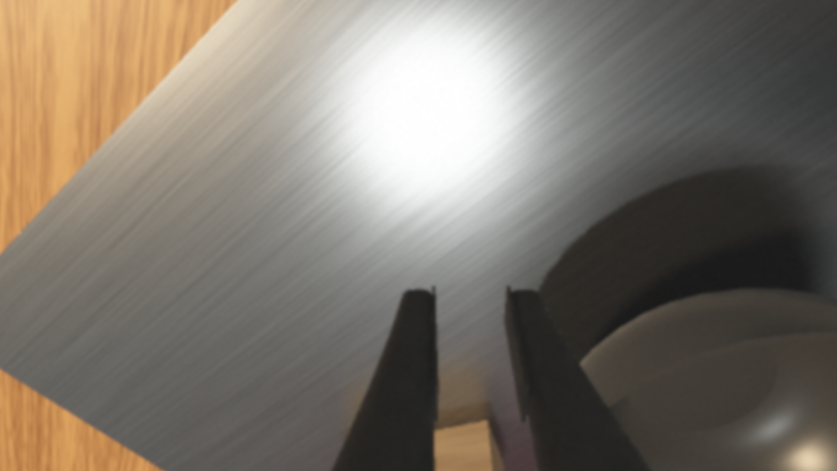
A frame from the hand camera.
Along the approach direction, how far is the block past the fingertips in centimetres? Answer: 8.9
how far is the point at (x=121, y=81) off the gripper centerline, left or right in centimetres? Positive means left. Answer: 12.2
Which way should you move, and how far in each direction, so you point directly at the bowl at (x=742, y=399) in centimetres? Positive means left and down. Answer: -14.1, 14.6
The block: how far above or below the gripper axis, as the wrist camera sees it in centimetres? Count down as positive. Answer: 17.0
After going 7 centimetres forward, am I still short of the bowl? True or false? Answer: true
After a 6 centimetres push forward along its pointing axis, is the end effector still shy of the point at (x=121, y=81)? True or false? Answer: true
